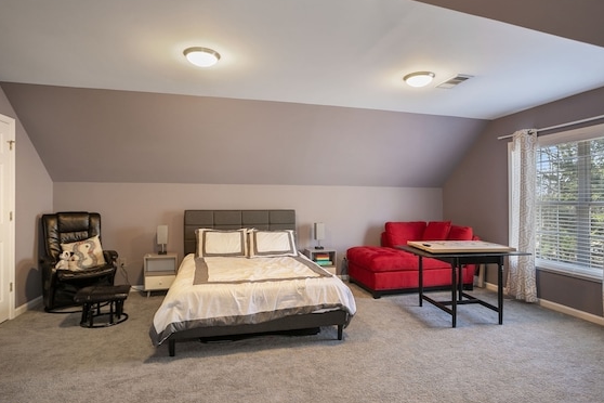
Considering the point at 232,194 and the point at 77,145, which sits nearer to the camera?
the point at 77,145

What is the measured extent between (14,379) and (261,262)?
2.37 meters

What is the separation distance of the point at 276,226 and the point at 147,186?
202 centimetres

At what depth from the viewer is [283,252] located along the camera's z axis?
180 inches

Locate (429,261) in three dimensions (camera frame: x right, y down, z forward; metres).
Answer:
(1.80, 0.85, 4.74)

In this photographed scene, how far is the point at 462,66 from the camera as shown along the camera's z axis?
3056 mm

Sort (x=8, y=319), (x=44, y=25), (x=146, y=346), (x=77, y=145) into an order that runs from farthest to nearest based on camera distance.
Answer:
(x=77, y=145) > (x=8, y=319) > (x=146, y=346) > (x=44, y=25)

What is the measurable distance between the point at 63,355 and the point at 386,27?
3668 mm

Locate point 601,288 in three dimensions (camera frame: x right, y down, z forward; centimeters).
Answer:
(323, 94, 365)

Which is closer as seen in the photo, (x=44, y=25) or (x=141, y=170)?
(x=44, y=25)

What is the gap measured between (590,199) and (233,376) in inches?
165

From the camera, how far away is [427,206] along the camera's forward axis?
6.11 m

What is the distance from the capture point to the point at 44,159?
4.31 metres

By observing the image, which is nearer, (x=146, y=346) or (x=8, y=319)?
(x=146, y=346)

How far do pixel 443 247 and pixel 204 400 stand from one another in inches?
108

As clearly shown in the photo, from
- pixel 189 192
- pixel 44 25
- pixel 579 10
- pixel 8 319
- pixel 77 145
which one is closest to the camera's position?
pixel 579 10

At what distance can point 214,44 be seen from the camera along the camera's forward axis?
261 centimetres

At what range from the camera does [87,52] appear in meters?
2.72

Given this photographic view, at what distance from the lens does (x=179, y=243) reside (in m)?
5.00

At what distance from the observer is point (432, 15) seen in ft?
7.13

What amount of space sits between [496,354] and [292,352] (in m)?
1.76

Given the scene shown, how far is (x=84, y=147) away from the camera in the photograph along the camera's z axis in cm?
429

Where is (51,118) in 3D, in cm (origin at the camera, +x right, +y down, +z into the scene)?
(-299, -99, 389)
